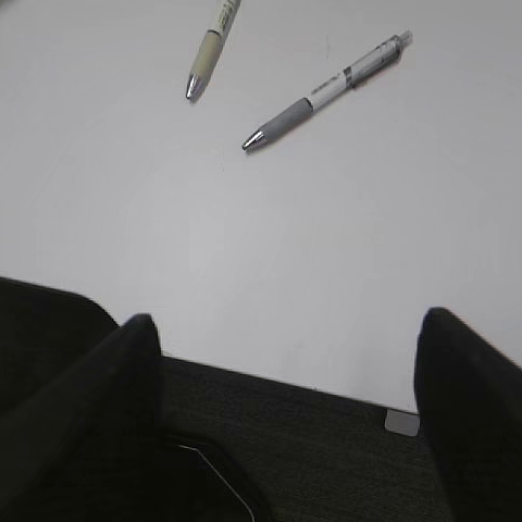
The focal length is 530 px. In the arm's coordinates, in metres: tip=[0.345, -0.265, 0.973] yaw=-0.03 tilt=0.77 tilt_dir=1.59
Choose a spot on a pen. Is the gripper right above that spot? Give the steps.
Pen: at (388, 51)
Spot straight below the gripper: (310, 422)
Offset right in the image ~ 0.062 m
Offset up in the image ~ 0.225 m
Image right, in the arm's axes = (cos(yaw), sin(yaw)) = (cos(-0.03), sin(-0.03)) = (1.000, -0.030)
Image up, in the arm's axes = (-sin(yaw), cos(yaw)) = (0.030, 1.000)
Move = offset right * image right + offset up * image up = 0.062 * (1.000, -0.030) + 0.225 * (0.030, 1.000) = (0.069, 0.223) m
Target = tip + move = (0.345, -0.265) + (0.069, 0.223) = (0.414, -0.042) m
Length of the move = sqrt(0.069**2 + 0.223**2) = 0.233 m
Lined up (within 0.02 m)? 0.233 >= 0.02, so no
